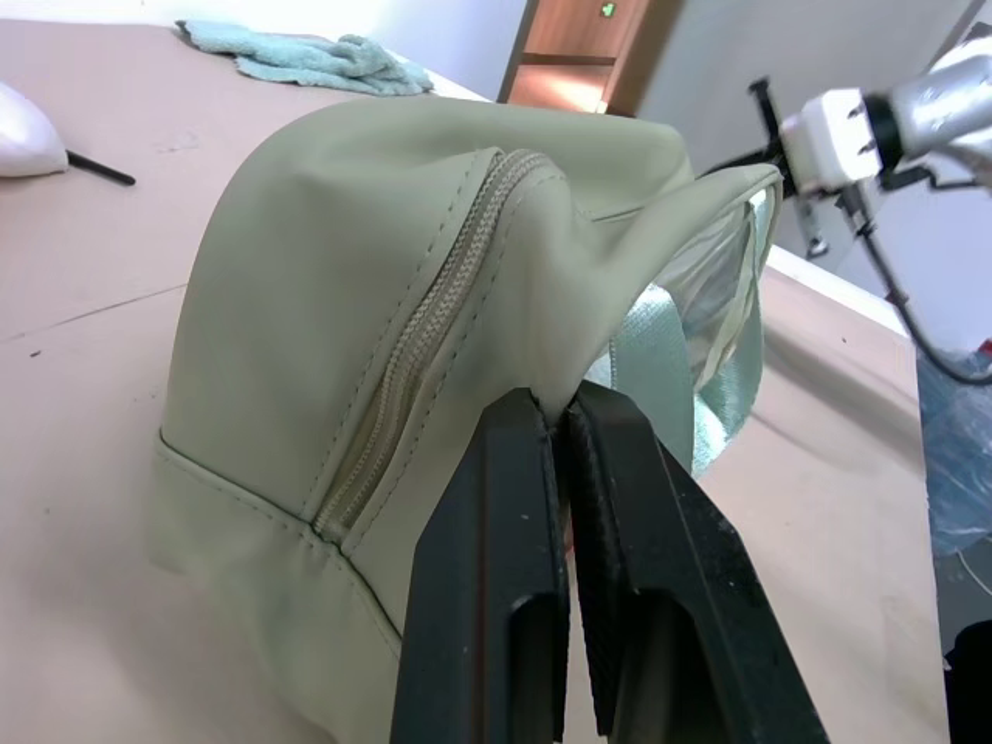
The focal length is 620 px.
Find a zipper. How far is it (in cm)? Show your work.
Position in the image: (369, 453)
Opposite edges: (322, 533), (526, 150)
Apparent size = √((526 − 322)² + (533 − 150)²) = 434 px
True size ≈ 9.2 cm
Depth = focal length × true size ÷ apparent size = 620 × 9.2 ÷ 434 = 13.1 cm
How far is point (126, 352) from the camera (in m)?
0.259
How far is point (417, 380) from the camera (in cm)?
11.7
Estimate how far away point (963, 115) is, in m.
0.336
